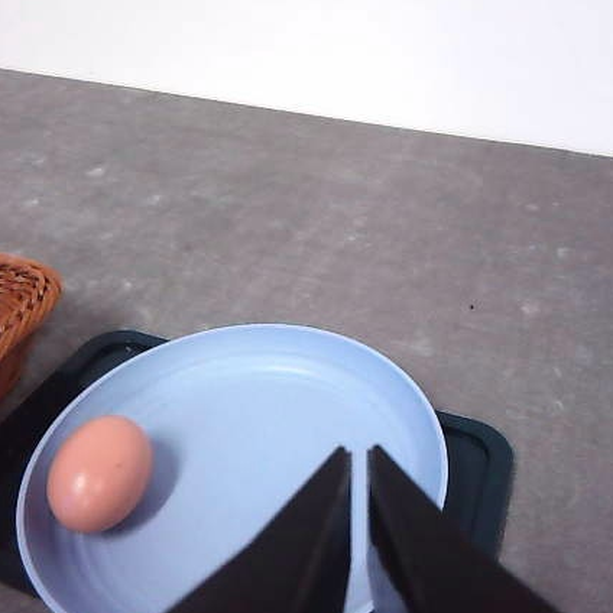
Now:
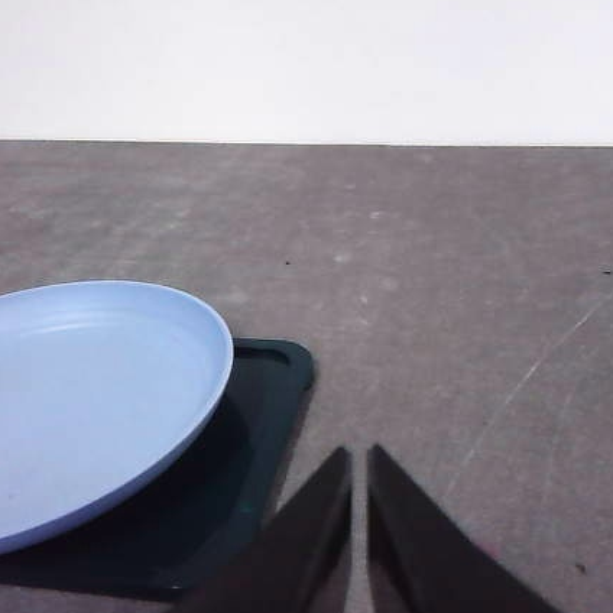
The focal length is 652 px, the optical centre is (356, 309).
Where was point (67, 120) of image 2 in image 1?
[240, 84]
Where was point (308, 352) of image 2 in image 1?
[506, 440]
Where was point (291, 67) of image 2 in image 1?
[482, 58]
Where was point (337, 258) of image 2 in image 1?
[524, 308]
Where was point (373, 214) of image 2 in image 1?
[560, 251]
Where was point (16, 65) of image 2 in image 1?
[198, 23]
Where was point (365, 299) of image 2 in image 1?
[558, 372]
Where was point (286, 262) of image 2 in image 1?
[471, 305]
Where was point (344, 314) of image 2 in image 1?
[538, 390]
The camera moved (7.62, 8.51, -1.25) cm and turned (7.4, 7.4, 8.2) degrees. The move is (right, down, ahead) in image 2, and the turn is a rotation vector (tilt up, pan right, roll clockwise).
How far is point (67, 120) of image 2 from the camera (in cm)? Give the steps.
In image 1: (240, 84)
Lens distortion: small
With the camera's turn undone = (240, 84) rotated by (-7.4, -7.4, -8.2) degrees = (131, 193)
Disparity in y = 193 - 120 = 73 px
Pixels from centre = 193 - 309 = -116 px
Depth = (focal length * move down - pixels from centre * move ahead) / disparity = (652 * 8.51 - (-116) * (-1.25)) / 73 = (5548.52 - 145) / 73 = 5403.52 / 73 = 74.0 cm
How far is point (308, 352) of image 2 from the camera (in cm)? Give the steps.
In image 1: (506, 440)
Lens distortion: small
With the camera's turn undone = (506, 440) rotated by (-7.4, -7.4, -8.2) degrees = (446, 509)
Disparity in y = 509 - 352 = 157 px
Pixels from centre = 509 - 309 = 200 px
Depth = (focal length * move down - pixels from centre * move ahead) / disparity = (652 * 8.51 - 200 * (-1.25)) / 157 = (5548.52 - (-250)) / 157 = 5798.52 / 157 = 36.9 cm
